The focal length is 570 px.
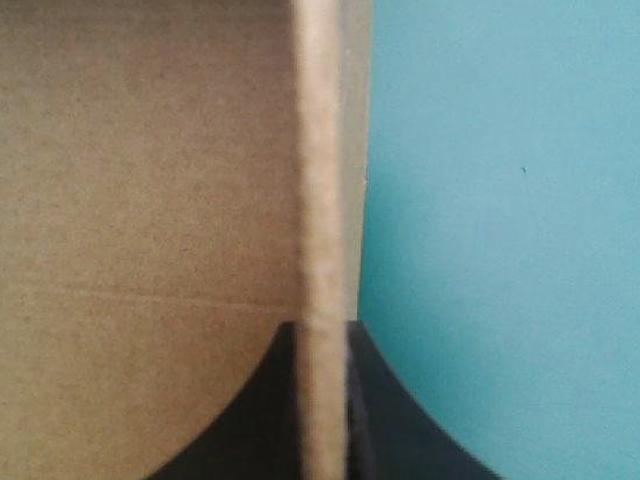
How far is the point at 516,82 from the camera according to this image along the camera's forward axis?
276mm

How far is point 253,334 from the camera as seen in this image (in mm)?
169

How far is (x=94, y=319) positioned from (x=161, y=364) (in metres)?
0.024

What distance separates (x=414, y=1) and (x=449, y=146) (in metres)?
0.079

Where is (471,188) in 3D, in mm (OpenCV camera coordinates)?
(72, -25, 272)

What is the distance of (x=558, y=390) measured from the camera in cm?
25.4

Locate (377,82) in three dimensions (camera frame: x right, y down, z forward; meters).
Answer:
(0.029, -0.080, 0.288)

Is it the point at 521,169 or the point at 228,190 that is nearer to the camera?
the point at 228,190

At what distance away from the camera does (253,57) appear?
163 millimetres

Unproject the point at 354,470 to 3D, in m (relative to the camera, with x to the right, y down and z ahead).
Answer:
(0.004, 0.030, 0.077)

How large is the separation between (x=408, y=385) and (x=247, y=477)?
0.205 meters

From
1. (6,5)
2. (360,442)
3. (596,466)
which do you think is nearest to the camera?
(360,442)

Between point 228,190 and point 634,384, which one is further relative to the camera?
point 634,384

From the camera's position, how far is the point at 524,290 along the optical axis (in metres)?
0.262

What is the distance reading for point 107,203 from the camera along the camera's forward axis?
0.168 metres

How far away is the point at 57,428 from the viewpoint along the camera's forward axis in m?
0.174

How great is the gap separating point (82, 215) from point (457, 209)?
170 mm

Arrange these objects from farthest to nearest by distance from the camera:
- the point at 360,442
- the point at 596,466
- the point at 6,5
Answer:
the point at 596,466 > the point at 6,5 > the point at 360,442

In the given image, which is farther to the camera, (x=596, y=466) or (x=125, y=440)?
(x=596, y=466)

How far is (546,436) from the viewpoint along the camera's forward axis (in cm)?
25.1

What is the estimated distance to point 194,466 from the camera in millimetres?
70

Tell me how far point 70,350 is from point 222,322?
46 millimetres

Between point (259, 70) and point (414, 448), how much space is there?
0.392 feet
